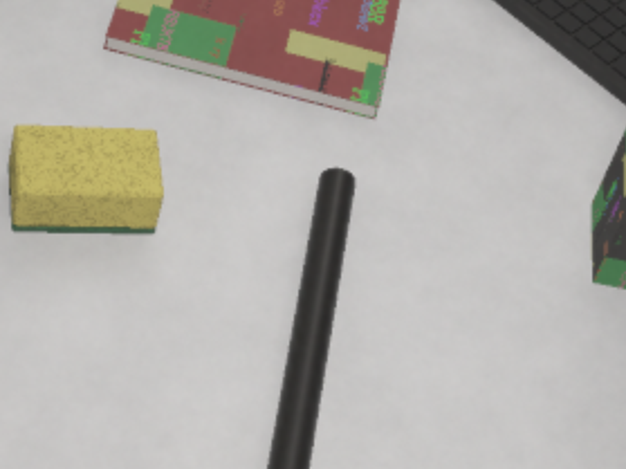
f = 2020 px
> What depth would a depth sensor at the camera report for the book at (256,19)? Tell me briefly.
4.8 feet.
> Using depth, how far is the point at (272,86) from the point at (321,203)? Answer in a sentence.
It comes to 0.4 feet.
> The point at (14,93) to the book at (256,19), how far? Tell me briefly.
Approximately 0.6 feet.
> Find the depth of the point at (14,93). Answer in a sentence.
It's about 4.5 feet away.
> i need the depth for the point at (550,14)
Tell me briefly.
Roughly 5.0 feet.
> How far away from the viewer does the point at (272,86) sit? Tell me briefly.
Looks like 4.7 feet.
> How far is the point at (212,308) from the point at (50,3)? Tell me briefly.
Looks like 0.9 feet.
